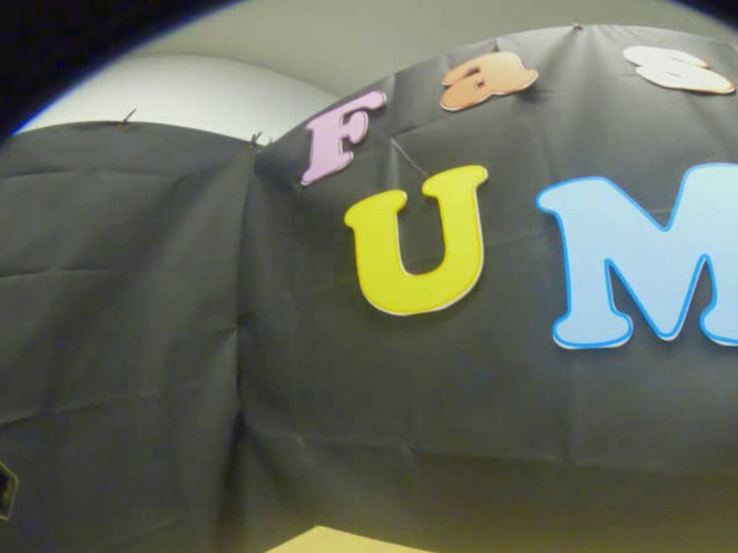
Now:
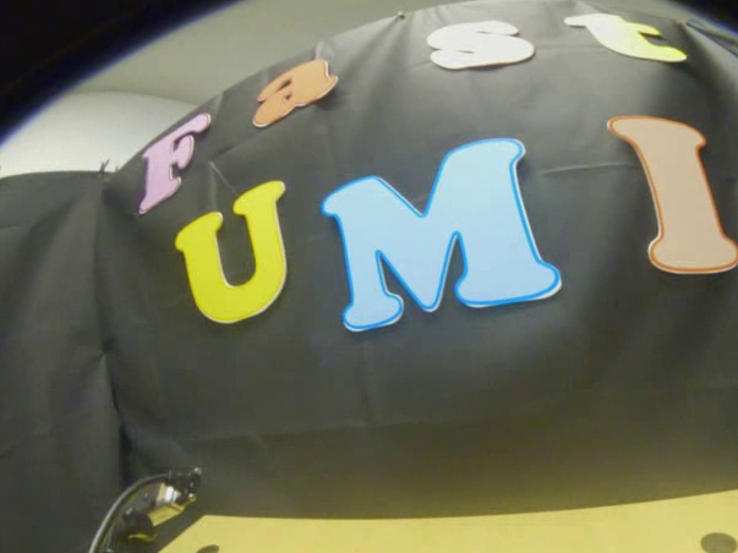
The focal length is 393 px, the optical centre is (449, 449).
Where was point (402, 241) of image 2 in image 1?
[638, 254]
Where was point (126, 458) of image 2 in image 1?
[237, 445]
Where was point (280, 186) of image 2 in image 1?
[482, 172]
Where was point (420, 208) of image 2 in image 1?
[661, 221]
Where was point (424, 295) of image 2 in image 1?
[660, 319]
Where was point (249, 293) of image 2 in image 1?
[431, 284]
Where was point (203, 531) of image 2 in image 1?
[318, 546]
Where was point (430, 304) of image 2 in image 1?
[667, 331]
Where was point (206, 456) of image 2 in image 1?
[335, 461]
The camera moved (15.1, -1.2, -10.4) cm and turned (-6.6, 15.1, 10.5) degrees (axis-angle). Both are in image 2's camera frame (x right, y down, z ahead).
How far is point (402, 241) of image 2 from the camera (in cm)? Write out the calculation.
In image 1: (638, 254)
Lens distortion: too large to triangulate
Depth by eye ≈ 52.3 cm
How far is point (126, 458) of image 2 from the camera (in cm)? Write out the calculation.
In image 1: (237, 445)
Lens distortion: too large to triangulate
Depth by eye ≈ 80.0 cm
